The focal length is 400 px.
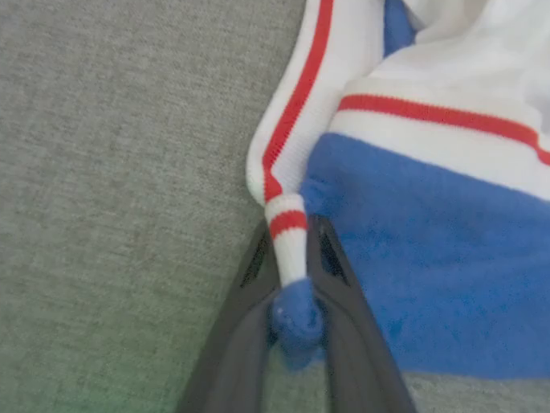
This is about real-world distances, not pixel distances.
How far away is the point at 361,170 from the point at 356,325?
1.53 inches

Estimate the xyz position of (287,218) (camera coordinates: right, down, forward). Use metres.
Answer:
(0.003, 0.003, 0.088)

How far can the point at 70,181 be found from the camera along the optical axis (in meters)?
0.098

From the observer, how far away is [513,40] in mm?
100

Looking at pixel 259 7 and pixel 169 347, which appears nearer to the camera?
pixel 169 347

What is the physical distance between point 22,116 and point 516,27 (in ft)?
0.434

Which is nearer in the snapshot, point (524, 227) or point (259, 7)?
point (524, 227)

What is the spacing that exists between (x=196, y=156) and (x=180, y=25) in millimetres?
42

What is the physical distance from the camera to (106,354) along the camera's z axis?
3.53 inches

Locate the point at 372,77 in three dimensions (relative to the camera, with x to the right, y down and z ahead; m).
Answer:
(0.026, -0.034, 0.102)

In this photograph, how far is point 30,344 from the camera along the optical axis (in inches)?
3.48

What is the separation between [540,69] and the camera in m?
0.100

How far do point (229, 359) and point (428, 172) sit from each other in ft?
0.202

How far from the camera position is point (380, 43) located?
0.381 feet

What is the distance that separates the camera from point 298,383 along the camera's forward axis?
0.306 feet

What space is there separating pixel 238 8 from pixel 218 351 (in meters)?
0.101

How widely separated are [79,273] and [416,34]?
4.37 inches

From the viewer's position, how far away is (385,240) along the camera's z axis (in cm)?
9.8

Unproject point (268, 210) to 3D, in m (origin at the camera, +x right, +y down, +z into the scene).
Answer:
(-0.002, 0.001, 0.092)

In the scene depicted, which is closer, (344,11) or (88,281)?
(88,281)

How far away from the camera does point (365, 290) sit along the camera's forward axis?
0.315ft
